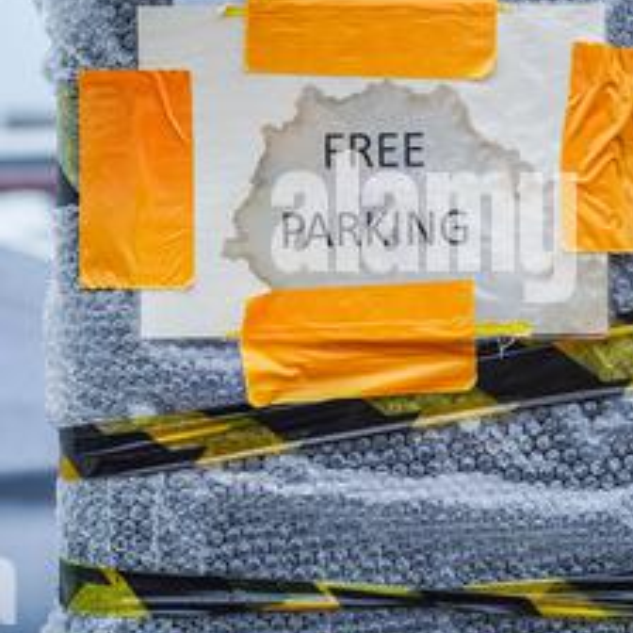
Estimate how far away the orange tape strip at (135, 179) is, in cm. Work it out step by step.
Opposite edges: (135, 70), (136, 290)
Actual span ≈ 14.0 cm
Span in pixels = √((136 - 135)² + (290 - 70)²) = 220 px
Focal length ≈ 3050 px
Depth = focal length · actual span / span in pixels = 3050 · 14.0 / 220 = 194.1 cm
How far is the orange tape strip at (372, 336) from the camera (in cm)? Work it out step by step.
Opposite edges: (239, 351), (475, 334)
Actual span ≈ 15.1 cm
Span in pixels = √((475 - 239)² + (351 - 334)²) = 237 px
Depth = focal length · actual span / span in pixels = 3050 · 15.1 / 237 = 194.3 cm
